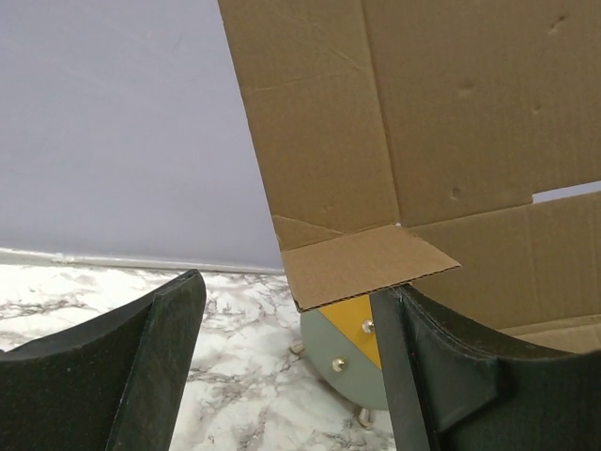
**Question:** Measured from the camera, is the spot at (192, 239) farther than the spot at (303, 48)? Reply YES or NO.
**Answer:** YES

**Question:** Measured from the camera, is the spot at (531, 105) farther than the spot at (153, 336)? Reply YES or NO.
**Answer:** YES

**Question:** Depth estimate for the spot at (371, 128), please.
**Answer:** 6.0 inches

